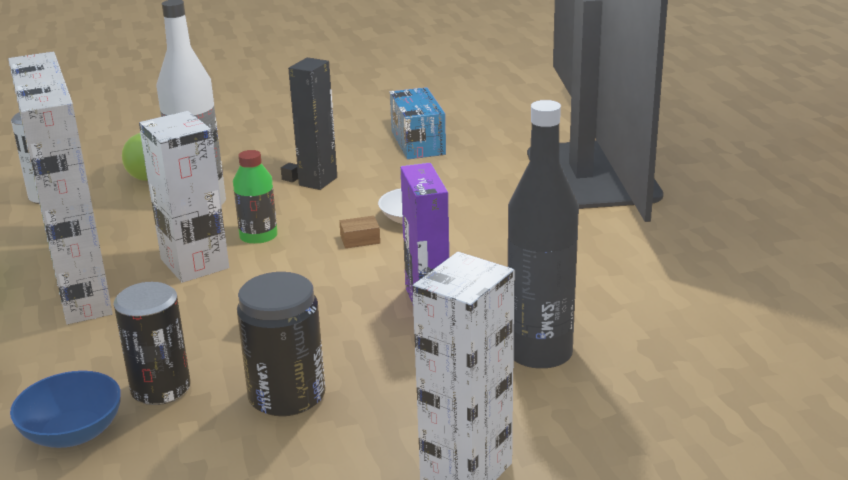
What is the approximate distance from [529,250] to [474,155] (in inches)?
23.89

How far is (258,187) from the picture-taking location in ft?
4.896

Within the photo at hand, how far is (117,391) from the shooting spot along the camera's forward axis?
117.3 centimetres

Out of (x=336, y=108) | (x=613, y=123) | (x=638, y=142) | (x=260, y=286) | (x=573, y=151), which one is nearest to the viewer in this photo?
(x=260, y=286)

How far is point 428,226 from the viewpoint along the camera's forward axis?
128.1cm

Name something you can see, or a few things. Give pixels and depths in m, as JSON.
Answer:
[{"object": "box", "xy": [423, 222], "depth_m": 1.277}, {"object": "block", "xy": [359, 231], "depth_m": 1.503}]

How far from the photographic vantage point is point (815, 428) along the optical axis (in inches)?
44.98

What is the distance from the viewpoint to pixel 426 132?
5.737 feet

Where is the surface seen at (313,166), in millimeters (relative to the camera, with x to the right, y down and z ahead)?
(-165, -110, 1658)

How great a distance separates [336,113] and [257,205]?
481 mm

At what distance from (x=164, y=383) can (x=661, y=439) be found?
1.732 ft

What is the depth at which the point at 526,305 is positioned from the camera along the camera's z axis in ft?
3.990

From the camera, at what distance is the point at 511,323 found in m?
1.025

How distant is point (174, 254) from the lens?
1.433 m

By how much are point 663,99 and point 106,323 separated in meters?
1.068

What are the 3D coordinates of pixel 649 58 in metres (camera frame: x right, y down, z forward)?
(0.270, -0.217, 1.327)

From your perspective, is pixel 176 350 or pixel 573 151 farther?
pixel 573 151

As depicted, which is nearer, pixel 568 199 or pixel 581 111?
pixel 568 199
